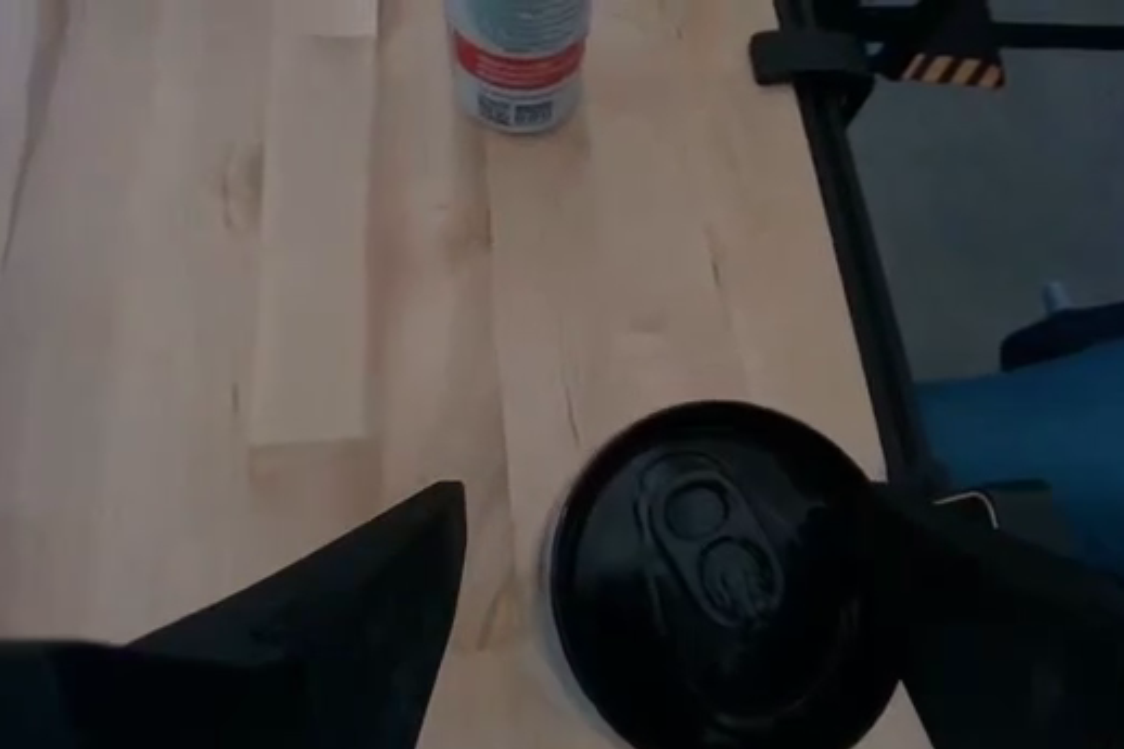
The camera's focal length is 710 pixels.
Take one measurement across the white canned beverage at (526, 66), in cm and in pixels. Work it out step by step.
Physical size: about 5.0 cm
Opposite edges: (454, 66), (578, 66)
Apparent size = 578 - 454 = 124 px
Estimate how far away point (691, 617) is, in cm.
10.3
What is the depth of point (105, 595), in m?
0.23
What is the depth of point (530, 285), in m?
0.29
